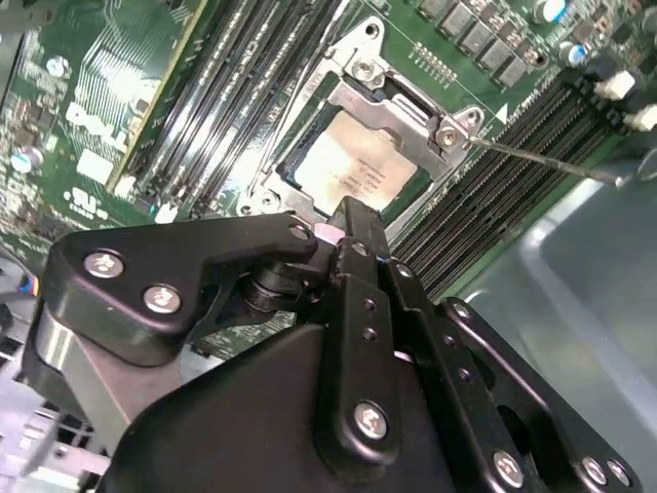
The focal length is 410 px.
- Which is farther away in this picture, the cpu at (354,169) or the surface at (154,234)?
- The cpu at (354,169)
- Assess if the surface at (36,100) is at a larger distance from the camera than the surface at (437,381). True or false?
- True
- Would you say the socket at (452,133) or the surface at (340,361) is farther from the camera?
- The socket at (452,133)
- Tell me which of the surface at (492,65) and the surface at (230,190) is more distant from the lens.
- The surface at (230,190)
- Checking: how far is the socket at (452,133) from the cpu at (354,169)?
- 44 mm
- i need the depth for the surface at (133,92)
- 168 mm
